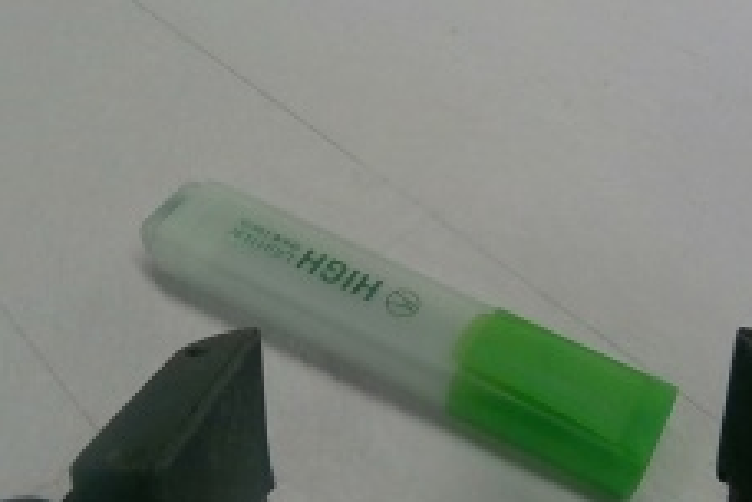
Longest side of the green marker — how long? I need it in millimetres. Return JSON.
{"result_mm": 118}
